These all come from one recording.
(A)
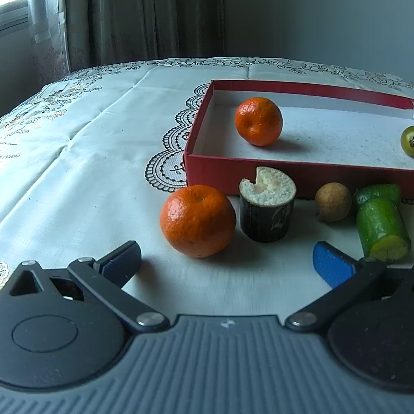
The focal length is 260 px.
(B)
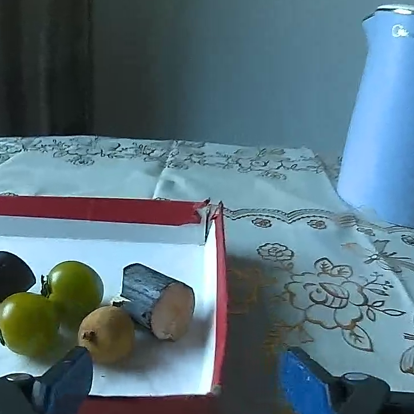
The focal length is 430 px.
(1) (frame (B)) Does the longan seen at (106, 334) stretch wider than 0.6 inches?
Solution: Yes
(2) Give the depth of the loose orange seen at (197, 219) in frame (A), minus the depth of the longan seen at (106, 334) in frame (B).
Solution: -2.8 inches
